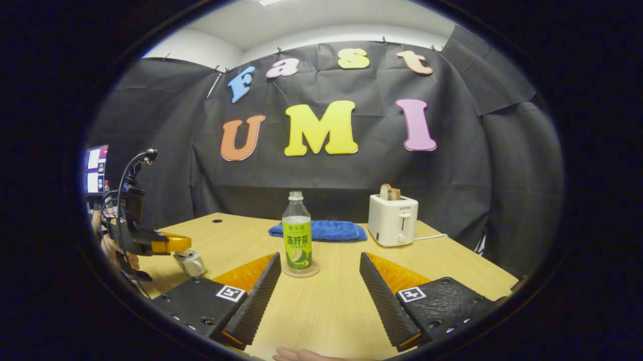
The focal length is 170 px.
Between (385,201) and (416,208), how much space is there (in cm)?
9.6

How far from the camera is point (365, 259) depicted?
129mm

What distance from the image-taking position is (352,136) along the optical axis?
0.666 m

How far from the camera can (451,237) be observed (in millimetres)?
533

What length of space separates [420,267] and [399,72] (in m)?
0.993

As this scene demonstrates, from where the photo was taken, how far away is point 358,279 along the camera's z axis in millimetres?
277

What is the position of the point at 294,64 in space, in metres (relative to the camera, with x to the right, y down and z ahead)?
(-0.189, -0.911, 0.780)

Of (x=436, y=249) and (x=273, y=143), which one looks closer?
(x=436, y=249)

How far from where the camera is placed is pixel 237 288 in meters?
0.075

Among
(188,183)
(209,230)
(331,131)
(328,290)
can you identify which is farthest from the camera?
(188,183)

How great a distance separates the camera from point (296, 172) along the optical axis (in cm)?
72.1

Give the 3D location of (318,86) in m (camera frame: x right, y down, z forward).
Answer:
(-0.019, -0.603, 0.727)

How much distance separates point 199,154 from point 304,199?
0.834 m

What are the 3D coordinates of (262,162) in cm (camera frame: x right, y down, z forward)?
(-30.2, -12.9, 76.7)

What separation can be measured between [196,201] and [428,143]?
1373mm

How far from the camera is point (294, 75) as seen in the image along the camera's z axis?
2.521ft

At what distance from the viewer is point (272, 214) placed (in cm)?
74.5

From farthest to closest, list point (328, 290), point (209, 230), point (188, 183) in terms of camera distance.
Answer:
point (188, 183), point (209, 230), point (328, 290)

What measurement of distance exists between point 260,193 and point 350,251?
1.774ft

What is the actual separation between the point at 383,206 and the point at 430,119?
52.1 cm

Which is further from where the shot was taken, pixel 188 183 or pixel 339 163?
pixel 188 183

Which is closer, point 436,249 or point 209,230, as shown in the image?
point 436,249

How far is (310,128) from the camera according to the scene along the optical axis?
71.6 centimetres
